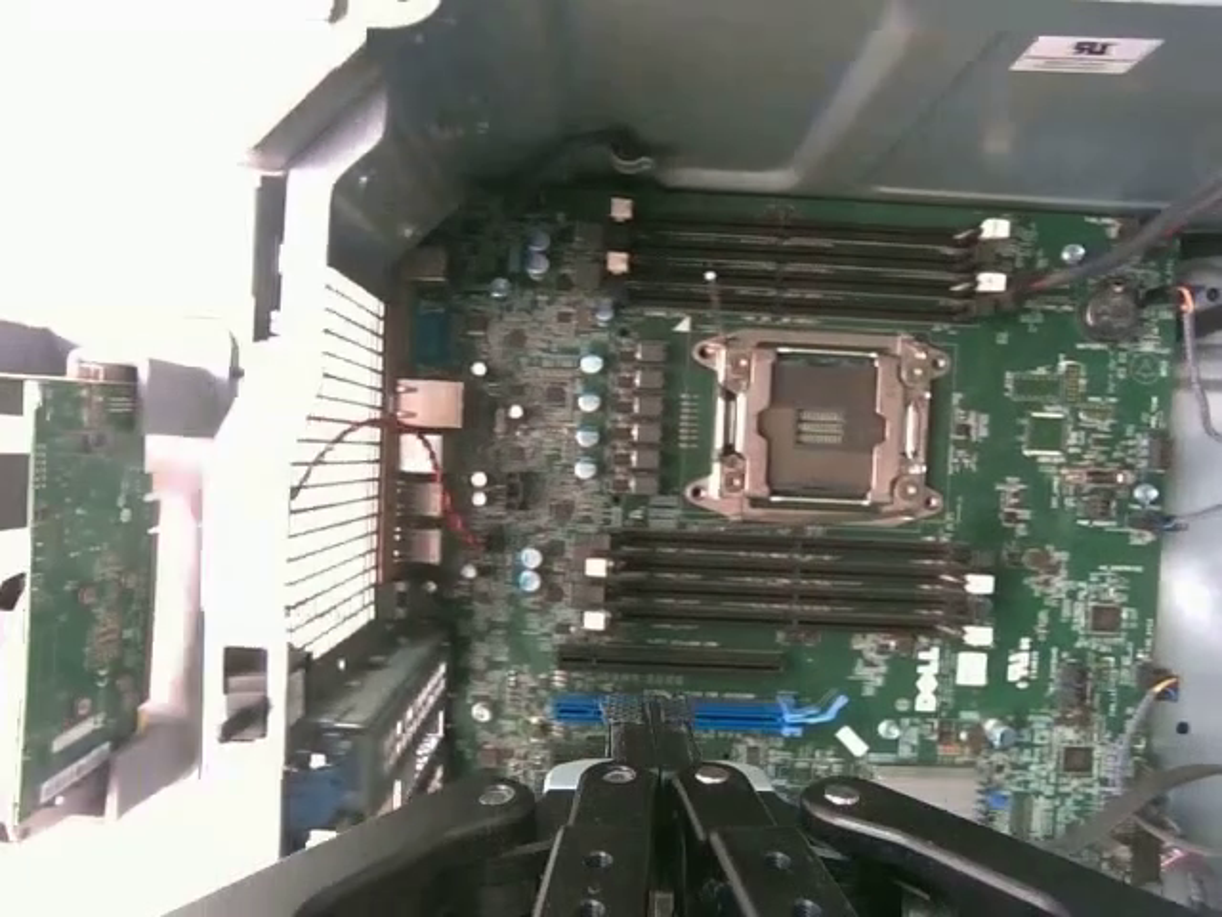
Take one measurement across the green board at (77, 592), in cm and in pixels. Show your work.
Real span ≈ 14.3 cm
Opposite edges: (77, 383), (77, 780)
Span in pixels = 780 - 383 = 397 px
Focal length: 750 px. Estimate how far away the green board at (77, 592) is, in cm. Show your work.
Depth = focal length × real span / span in pixels = 750 × 14.3 / 397 = 27.0 cm
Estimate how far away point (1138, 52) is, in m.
0.191
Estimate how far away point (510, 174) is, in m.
0.289
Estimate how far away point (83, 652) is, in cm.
26.5
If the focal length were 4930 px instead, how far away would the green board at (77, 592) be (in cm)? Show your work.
Depth = focal length × real span / span in pixels = 4930 × 14.3 / 397 = 177.6 cm
